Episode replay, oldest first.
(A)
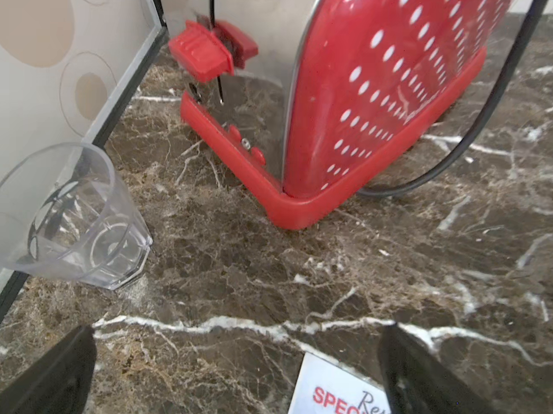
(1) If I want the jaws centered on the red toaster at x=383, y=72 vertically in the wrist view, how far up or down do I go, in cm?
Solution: up 7.0
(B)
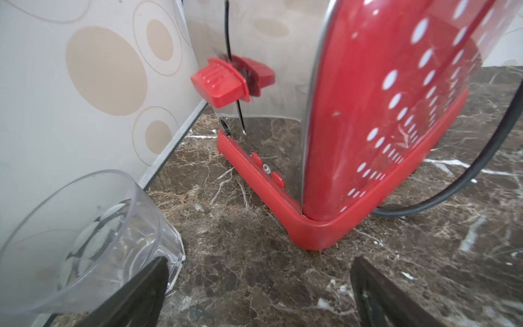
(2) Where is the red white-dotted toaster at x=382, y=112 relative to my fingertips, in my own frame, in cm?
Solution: right 5.1, up 7.1, forward 1.5
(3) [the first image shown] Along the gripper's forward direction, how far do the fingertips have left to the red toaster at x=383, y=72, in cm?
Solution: 8.6
